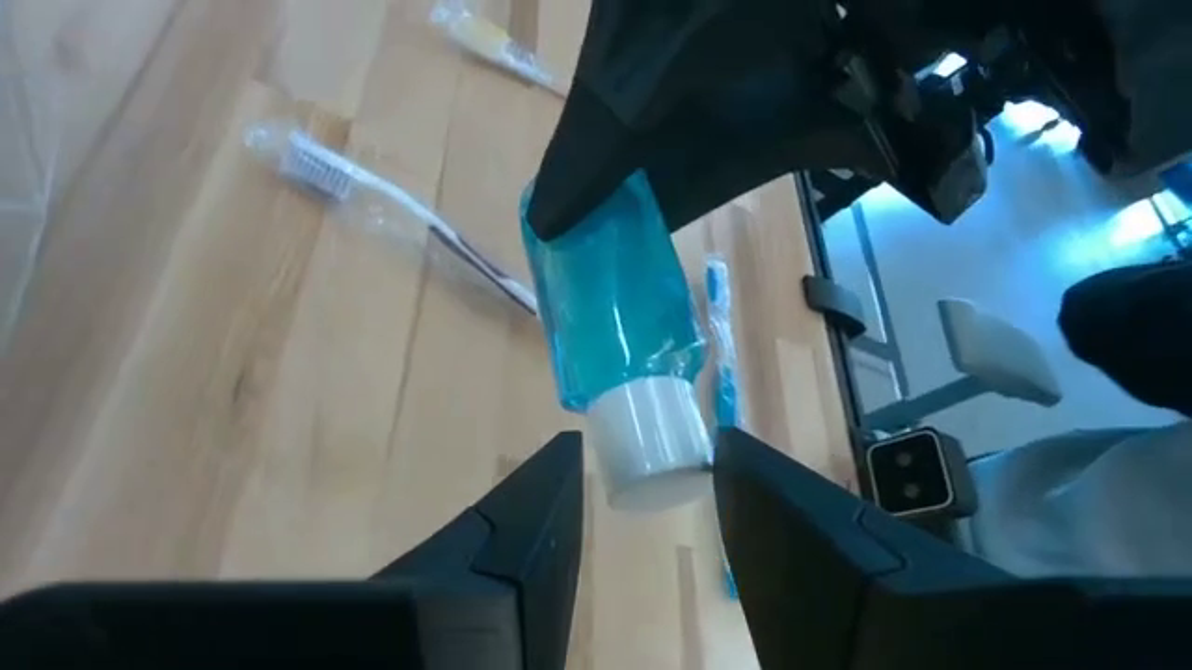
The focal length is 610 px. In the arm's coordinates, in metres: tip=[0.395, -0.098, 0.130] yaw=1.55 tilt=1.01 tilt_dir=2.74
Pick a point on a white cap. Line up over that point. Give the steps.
White cap: pixel (647, 430)
Spot straight below the gripper: (655, 445)
Offset right in the picture ≈ -0.009 m
Offset up in the picture ≈ -0.003 m
Picture right, in the arm's axes = (cos(yaw), sin(yaw)) = (cos(1.55), sin(1.55)) = (0.021, 1.000)
Picture up, in the arm's axes = (-sin(yaw), cos(yaw)) = (-1.000, 0.021)
Move = offset right × picture right + offset up × picture up = -0.009 × (0.021, 1.000) + (-0.003) × (-1.000, 0.021) = (0.003, -0.009) m
Goal = tip + move = (0.395, -0.098) + (0.003, -0.009) = (0.398, -0.107) m
Distance to move = √(0.003² + (-0.009)²) = 0.009 m
Lined up already (within 0.02 m)? 0.009 < 0.02, so yes
